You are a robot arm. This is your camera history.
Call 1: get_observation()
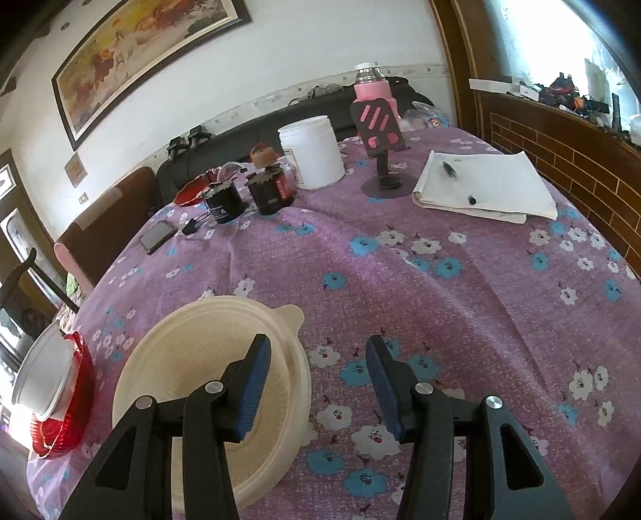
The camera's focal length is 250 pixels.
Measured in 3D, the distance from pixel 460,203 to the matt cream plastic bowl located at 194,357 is 29.6 centimetres.
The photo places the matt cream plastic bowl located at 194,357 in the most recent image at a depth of 16.4 centimetres.
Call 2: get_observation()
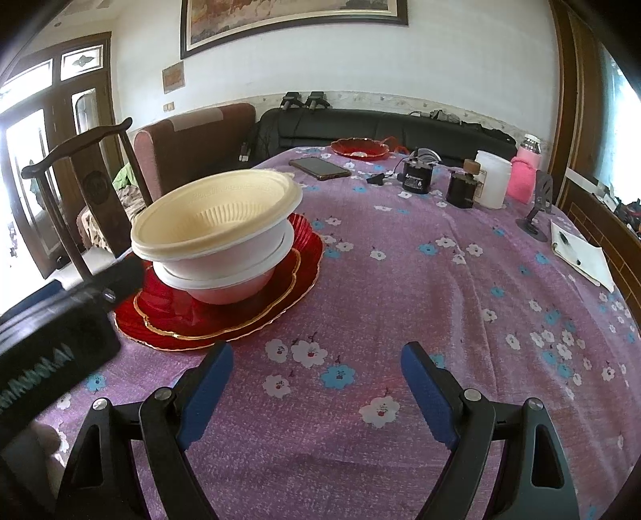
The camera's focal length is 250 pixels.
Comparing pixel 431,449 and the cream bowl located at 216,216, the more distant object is the cream bowl located at 216,216.
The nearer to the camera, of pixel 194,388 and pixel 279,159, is pixel 194,388.
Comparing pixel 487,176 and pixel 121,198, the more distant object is pixel 121,198.
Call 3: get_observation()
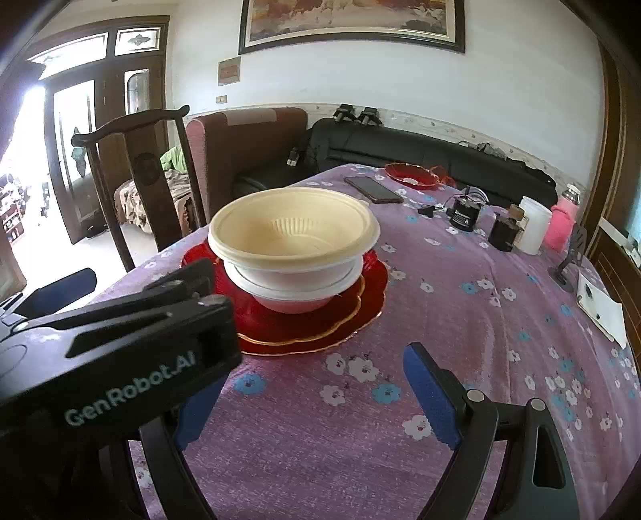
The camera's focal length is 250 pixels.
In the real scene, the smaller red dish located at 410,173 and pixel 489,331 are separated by 57.2 centimetres, point to point.
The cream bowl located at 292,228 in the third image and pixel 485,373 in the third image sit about 25.9 centimetres from each other.
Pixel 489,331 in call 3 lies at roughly 22.6 centimetres from the camera.
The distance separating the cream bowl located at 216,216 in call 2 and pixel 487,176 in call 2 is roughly 47.9 centimetres.
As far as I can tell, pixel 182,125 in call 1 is 131.9 centimetres from the camera.
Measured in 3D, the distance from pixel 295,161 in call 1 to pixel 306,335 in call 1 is 27.1 centimetres.
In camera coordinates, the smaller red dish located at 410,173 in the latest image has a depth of 65.4 centimetres.
